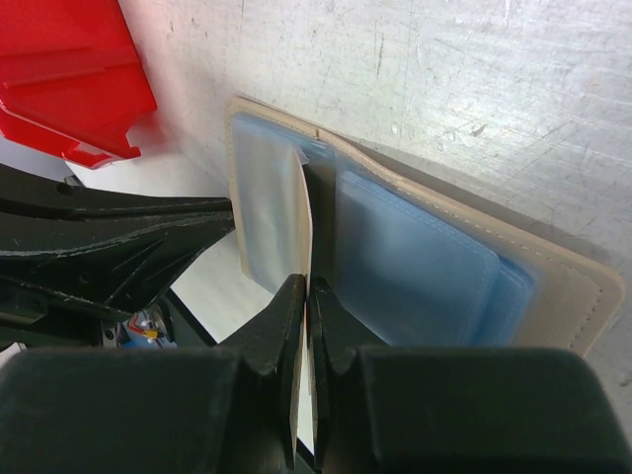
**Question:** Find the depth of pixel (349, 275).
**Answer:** 0.160 metres

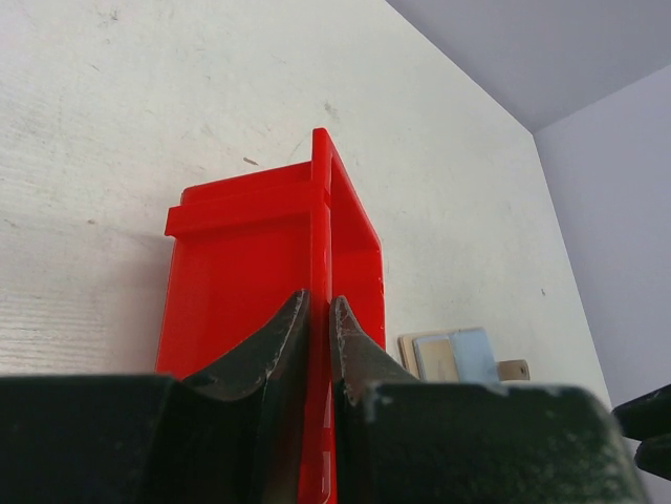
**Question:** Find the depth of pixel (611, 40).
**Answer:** 0.685 metres

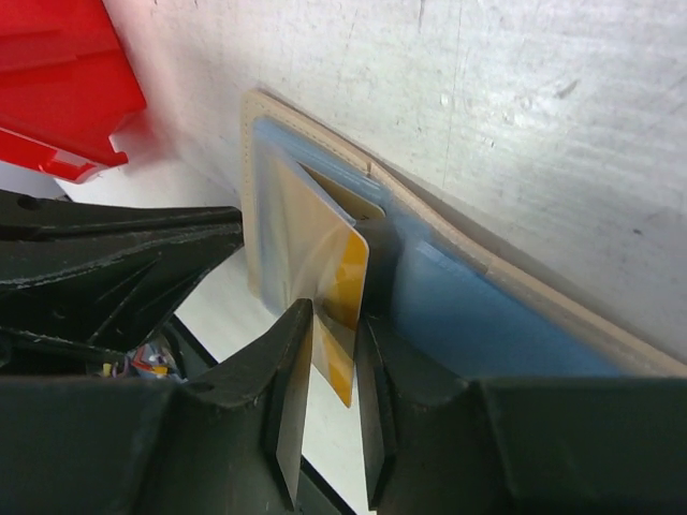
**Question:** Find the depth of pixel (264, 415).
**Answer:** 0.062 metres

